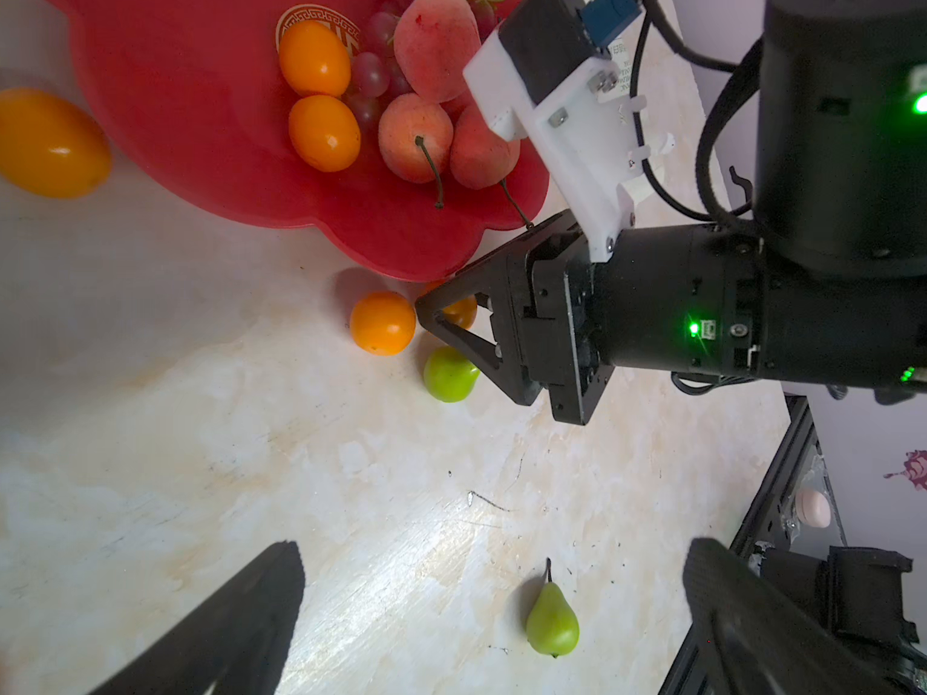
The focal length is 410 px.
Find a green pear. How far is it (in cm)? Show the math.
Position in the image: (550, 628)
Edges: (527, 620), (567, 601)
Size in pixels = sqrt((567 - 527)^2 + (620 - 601)^2) = 44 px
Real size: about 2.7 cm
Depth = focal length * real size / size in pixels = 410 * 2.7 / 44 = 25.2 cm
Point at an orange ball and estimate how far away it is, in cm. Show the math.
Position in the image: (385, 315)
Edges: (350, 323), (416, 323)
Size in pixels = 416 - 350 = 66 px
Real size: about 3.3 cm
Depth = focal length * real size / size in pixels = 410 * 3.3 / 66 = 20.5 cm
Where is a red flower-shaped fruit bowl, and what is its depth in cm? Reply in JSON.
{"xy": [191, 98], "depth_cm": 16.7}
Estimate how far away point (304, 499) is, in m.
0.192
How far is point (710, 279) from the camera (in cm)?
14.3
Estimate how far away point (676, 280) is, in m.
0.148
